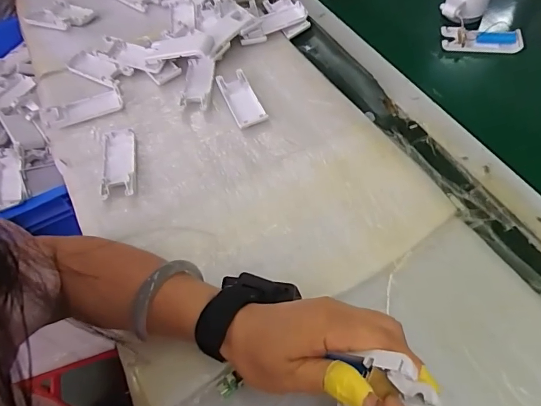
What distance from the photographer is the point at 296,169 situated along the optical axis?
0.466 meters

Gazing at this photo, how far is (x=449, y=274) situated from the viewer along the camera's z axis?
392 mm

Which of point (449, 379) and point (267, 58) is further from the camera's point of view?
point (267, 58)

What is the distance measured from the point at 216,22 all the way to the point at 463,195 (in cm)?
41.9

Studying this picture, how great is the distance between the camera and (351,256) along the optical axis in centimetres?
40.2

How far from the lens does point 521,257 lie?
1.310 feet

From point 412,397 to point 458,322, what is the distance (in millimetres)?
151

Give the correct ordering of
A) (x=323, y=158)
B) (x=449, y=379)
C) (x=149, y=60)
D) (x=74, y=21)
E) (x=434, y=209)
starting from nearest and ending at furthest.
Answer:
1. (x=449, y=379)
2. (x=434, y=209)
3. (x=323, y=158)
4. (x=149, y=60)
5. (x=74, y=21)

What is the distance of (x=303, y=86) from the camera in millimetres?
553

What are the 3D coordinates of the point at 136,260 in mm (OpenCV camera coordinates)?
(-122, 52, 374)

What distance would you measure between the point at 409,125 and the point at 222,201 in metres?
0.246

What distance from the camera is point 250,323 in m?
0.284

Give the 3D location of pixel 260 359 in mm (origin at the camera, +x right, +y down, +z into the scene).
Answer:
(-6, 100, 262)

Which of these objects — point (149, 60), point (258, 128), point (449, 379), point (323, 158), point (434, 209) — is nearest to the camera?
point (449, 379)

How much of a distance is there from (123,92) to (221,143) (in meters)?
0.183

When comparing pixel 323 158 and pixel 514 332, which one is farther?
pixel 323 158

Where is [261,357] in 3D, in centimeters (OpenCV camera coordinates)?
(-0.6, 9.8, 26.2)

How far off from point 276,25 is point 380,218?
1.171 ft

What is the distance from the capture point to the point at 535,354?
1.148 feet

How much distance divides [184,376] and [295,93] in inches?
14.45

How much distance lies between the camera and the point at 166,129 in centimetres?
53.6

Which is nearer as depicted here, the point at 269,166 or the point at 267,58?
the point at 269,166

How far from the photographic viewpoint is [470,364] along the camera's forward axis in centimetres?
35.1
